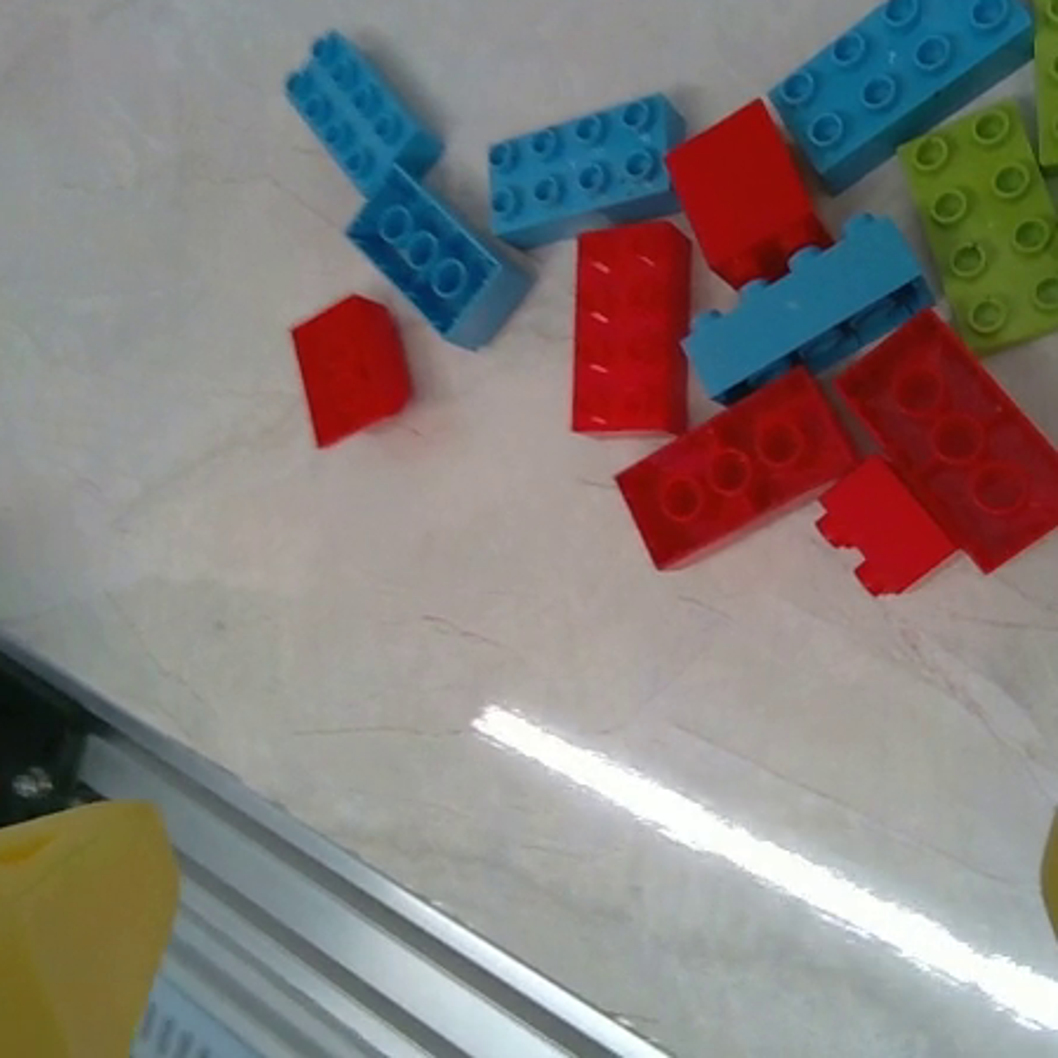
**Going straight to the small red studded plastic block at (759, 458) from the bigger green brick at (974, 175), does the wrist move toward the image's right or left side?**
Left

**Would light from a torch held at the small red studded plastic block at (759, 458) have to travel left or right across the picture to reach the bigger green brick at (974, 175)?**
Right

